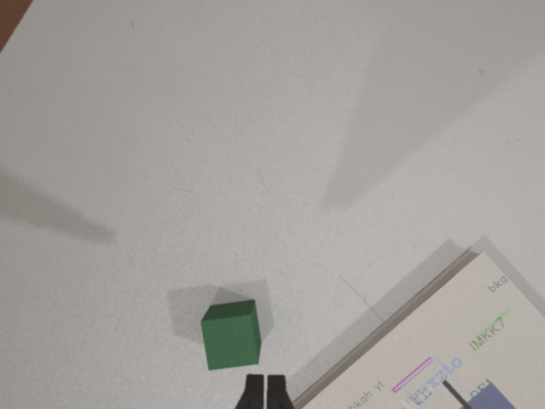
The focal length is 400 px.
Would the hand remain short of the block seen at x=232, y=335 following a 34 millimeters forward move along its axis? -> yep
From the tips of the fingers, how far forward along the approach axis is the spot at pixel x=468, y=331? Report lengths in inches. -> 3.1 inches
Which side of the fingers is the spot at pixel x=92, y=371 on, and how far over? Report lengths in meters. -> left: 0.099 meters
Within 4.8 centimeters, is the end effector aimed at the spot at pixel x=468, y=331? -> nope
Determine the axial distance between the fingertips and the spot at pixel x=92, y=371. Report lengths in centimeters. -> 10.0 centimeters
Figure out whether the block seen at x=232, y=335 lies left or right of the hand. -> left
